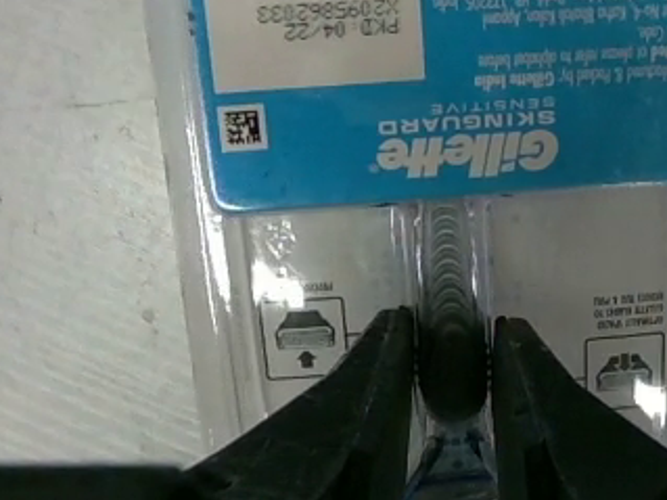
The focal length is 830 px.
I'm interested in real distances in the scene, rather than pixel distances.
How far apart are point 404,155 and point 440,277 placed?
0.034 meters

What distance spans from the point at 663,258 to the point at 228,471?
104mm

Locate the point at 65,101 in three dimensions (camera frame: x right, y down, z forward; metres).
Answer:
(-0.051, -0.029, 0.166)

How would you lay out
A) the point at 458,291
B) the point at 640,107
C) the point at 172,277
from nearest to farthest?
the point at 640,107, the point at 458,291, the point at 172,277

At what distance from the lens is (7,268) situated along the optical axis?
7.00 inches

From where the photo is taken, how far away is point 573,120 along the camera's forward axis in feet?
0.403

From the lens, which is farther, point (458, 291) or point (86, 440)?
point (86, 440)

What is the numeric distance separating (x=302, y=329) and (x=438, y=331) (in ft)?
0.101

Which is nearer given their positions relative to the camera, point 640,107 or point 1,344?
point 640,107

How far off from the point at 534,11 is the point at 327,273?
0.218 ft

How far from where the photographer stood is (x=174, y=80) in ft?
0.530

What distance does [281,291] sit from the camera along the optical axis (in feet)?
0.541

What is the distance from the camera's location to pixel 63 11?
16.1 centimetres

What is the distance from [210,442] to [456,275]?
67mm

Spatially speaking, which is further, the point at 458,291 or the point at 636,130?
the point at 458,291

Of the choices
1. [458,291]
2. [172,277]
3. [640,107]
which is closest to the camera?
[640,107]

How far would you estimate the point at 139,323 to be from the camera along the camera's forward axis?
17.6 cm

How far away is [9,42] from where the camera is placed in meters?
0.164

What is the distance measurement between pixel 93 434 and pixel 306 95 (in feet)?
0.323

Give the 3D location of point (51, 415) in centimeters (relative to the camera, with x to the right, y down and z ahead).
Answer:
(-5.9, 3.5, 18.6)

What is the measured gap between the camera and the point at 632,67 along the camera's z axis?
120mm

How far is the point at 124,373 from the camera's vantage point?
0.180 metres

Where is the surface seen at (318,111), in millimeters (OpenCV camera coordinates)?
(-2, -21, 125)
